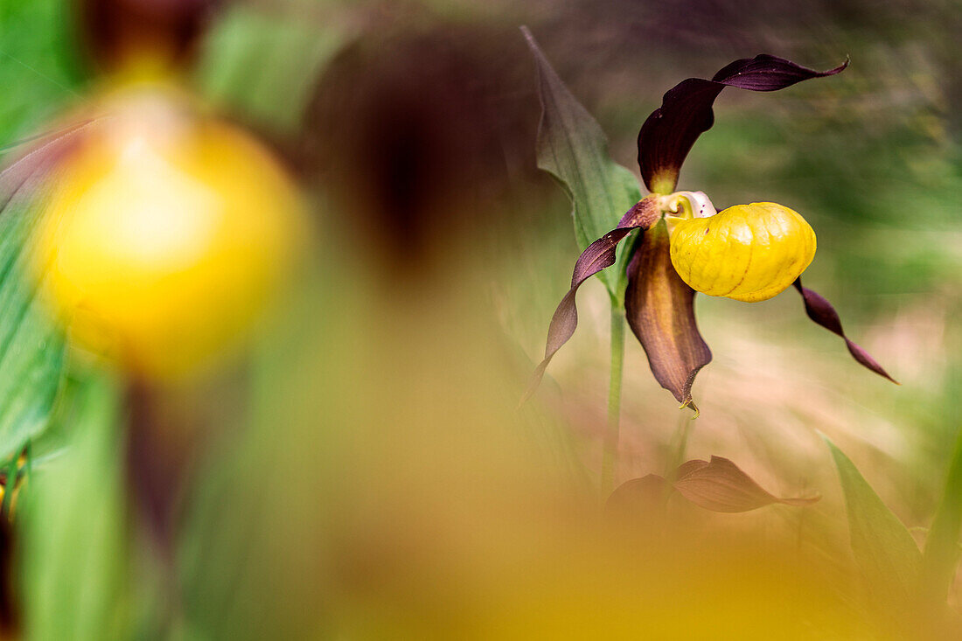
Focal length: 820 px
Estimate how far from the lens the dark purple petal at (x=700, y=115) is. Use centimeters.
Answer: Depth: 19.3 centimeters.
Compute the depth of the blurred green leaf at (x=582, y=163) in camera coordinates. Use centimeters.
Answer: 20.1 centimeters, roughly.
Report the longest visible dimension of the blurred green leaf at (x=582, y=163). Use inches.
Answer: Somewhere around 2.7 inches.
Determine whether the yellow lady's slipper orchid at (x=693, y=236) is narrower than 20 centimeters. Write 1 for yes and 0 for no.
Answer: 1
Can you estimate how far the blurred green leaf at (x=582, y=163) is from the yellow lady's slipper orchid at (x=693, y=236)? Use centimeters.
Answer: The distance is about 3.4 centimeters.
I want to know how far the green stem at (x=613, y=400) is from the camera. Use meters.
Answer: Approximately 0.202 meters.
